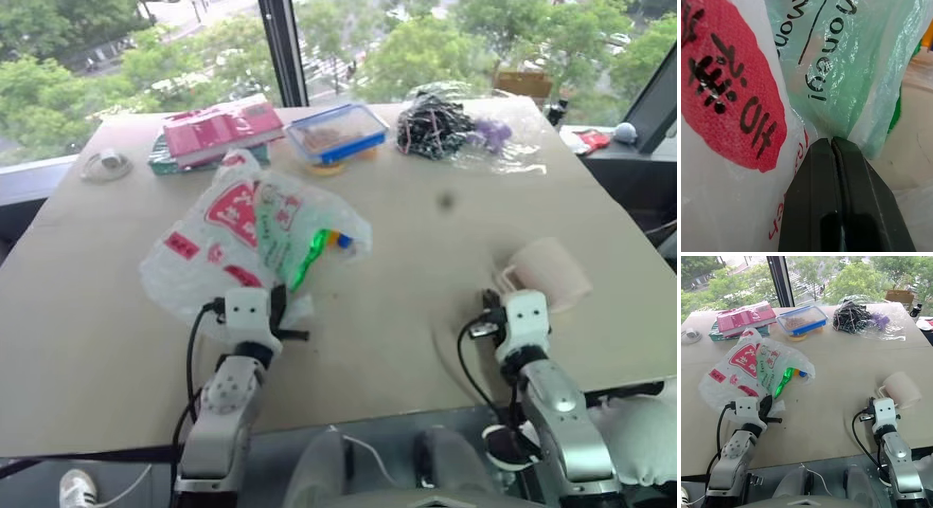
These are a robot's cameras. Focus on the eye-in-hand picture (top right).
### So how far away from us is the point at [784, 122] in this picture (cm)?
Somewhere near 7.8 cm.

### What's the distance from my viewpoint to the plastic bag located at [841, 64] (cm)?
Roughly 9.3 cm from the viewpoint.

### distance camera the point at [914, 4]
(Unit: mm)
Maybe 83 mm.

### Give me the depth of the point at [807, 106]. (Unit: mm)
Looks like 97 mm.

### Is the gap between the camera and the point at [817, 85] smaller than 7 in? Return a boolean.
True

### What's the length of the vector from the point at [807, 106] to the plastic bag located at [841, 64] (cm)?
My estimate is 2.2 cm.

